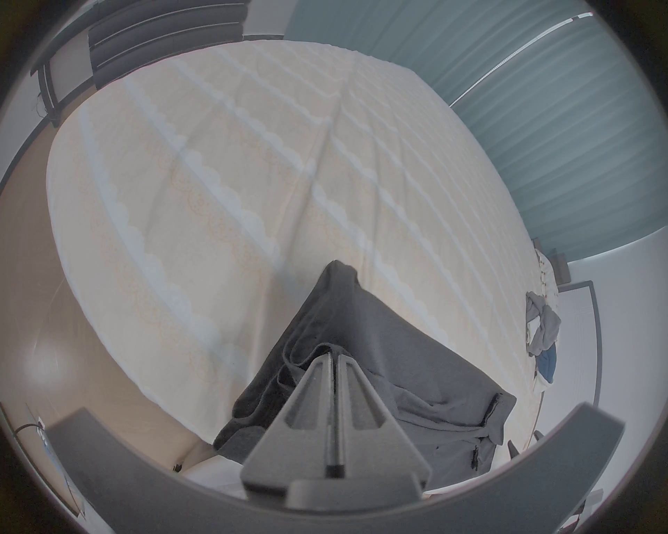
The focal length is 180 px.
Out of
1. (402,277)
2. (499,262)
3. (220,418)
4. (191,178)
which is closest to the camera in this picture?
(220,418)

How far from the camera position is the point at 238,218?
0.13 m

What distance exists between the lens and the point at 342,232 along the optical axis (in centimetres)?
16.6

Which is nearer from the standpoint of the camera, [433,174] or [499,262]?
[433,174]

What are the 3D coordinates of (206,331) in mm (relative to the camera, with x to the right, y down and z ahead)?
(-84, 43, 102)

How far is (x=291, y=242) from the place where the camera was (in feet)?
0.47

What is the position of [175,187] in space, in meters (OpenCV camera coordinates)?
(-0.125, -0.063, 0.107)

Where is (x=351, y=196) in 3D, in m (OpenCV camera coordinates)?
(0.020, -0.074, 0.181)

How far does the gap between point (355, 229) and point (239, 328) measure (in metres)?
0.13

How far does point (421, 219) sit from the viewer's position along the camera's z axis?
22.8 cm

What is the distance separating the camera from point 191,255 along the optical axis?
0.351ft

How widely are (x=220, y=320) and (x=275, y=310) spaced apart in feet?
0.13

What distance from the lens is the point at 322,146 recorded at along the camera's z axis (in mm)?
180

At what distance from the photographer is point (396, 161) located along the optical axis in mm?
237

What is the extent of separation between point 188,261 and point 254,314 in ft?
0.20

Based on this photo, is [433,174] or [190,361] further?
[433,174]

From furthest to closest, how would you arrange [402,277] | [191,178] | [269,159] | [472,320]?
[472,320]
[402,277]
[269,159]
[191,178]

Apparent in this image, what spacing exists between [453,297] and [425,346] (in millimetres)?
101

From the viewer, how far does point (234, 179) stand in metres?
0.13

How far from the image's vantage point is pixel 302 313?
5.20 inches

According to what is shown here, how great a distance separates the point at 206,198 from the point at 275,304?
0.10 metres

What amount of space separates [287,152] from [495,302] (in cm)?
45.2
